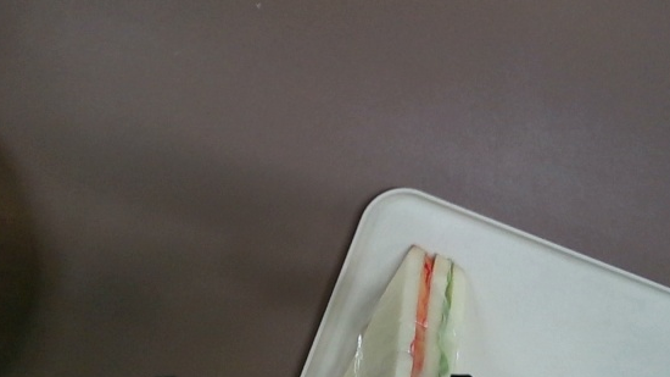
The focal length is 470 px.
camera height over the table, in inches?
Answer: 14.4 in
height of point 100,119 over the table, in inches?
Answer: 0.0 in
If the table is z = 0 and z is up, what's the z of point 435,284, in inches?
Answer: 0.9 in
